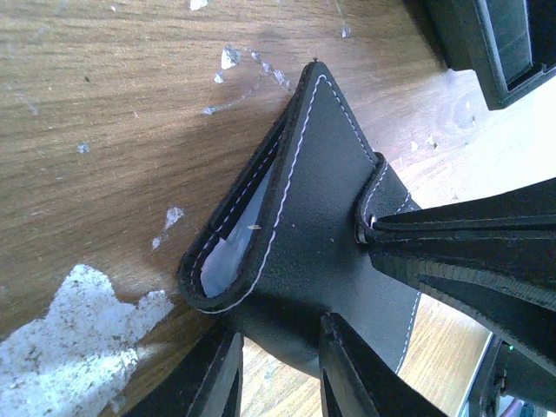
Prompt: From where this photo was taken, how far away is the spot at (147, 76) (metres)? No need to be exact. Reply in plain English.
Response: The camera is separated from the spot at (147, 76) by 0.07 m.

Prompt: What's the depth of the spot at (114, 69) in this frame (metres)? No need to be exact. Reply in plain English.
Response: From where the picture was taken, the spot at (114, 69) is about 0.07 m away.

Prompt: Given the spot at (499, 76) and the spot at (274, 274), return the one farther from the camera. Reply in plain English.
Response: Depth comparison of the spot at (499, 76) and the spot at (274, 274): the farther is the spot at (499, 76).

Prompt: How far does the spot at (472, 329) lie from the point of view of this shot (metres)? No need to be exact. Reply in plain English.
Response: As far as I can tell, the spot at (472, 329) is 0.32 m from the camera.

Prompt: How far away does the spot at (452, 82) sit from the point where this was shot (metres)? No need to be exact. Reply in plain English.
Response: From the viewpoint of this photo, the spot at (452, 82) is 0.22 m away.

